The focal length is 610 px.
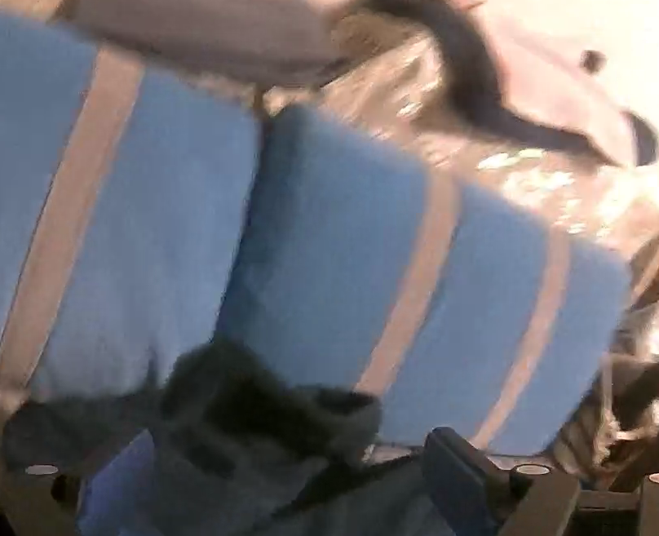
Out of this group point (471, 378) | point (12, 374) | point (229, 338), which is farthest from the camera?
point (471, 378)

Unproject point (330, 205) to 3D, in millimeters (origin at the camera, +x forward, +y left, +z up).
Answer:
(597, -1, 61)

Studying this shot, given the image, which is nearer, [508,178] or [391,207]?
[391,207]

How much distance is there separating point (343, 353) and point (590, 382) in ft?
1.354

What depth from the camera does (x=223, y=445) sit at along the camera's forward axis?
540mm

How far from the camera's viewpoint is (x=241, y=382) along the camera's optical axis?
0.536 meters

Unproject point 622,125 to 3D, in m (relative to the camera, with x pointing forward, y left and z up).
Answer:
(0.773, -0.416, 0.204)

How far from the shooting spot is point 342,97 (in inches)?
25.56

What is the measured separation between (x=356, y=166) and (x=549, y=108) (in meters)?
0.273

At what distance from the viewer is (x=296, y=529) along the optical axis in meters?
0.507

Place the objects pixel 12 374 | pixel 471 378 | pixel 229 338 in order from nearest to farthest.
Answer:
pixel 12 374 < pixel 229 338 < pixel 471 378

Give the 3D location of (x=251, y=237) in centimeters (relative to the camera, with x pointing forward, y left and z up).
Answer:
(58.7, 7.5, 3.0)

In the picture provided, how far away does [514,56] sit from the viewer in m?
0.685

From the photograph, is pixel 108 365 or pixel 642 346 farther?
pixel 642 346

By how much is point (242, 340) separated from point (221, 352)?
0.053 metres

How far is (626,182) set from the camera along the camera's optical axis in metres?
0.847

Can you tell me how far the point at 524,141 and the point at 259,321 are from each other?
403mm

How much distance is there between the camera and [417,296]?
2.148 feet

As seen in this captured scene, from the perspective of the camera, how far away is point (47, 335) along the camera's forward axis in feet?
1.601

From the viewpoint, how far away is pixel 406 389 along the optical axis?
26.98 inches

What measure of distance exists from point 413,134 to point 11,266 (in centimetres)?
46.3

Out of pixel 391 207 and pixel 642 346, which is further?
pixel 642 346

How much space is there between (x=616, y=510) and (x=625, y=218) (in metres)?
0.907
